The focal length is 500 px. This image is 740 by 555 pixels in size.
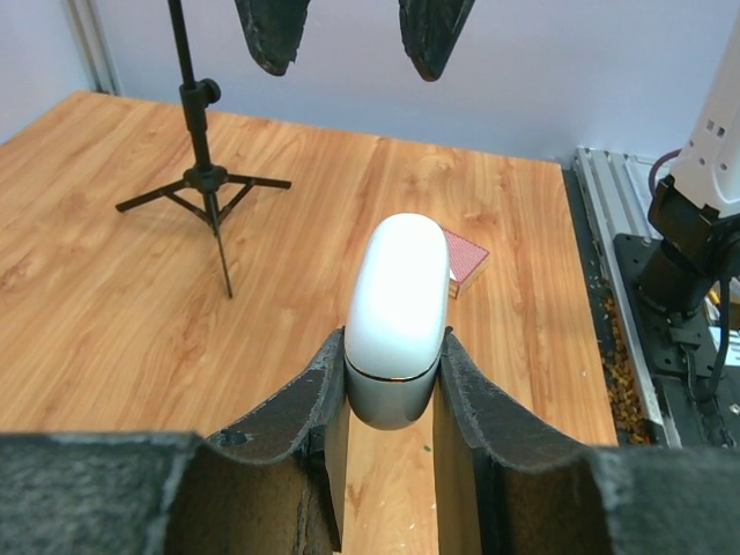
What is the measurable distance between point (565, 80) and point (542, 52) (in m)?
0.053

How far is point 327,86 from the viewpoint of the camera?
73.3 centimetres

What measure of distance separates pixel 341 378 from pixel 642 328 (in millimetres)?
456

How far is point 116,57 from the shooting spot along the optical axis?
764 mm

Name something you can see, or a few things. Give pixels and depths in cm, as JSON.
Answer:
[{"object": "white pebble-shaped charging case", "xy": [397, 289], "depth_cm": 11.2}]

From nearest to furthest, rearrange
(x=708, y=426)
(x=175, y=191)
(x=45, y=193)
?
(x=708, y=426) < (x=175, y=191) < (x=45, y=193)

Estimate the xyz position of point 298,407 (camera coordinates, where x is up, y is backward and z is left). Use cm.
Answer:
(-2.4, -9.1, 1.3)

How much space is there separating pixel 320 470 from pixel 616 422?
16.69 inches

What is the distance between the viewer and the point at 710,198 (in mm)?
385

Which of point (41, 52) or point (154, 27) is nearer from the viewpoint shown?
point (41, 52)

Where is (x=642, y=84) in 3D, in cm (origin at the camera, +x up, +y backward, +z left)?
(26.4, -66.0, -37.3)

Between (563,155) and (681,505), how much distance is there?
79.6 centimetres

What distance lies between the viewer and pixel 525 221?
1.958ft

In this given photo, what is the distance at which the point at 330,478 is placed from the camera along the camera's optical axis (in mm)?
85

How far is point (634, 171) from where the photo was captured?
0.703 meters

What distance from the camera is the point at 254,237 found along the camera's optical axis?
54.3cm

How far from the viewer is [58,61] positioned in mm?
708

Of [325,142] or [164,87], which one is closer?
[325,142]
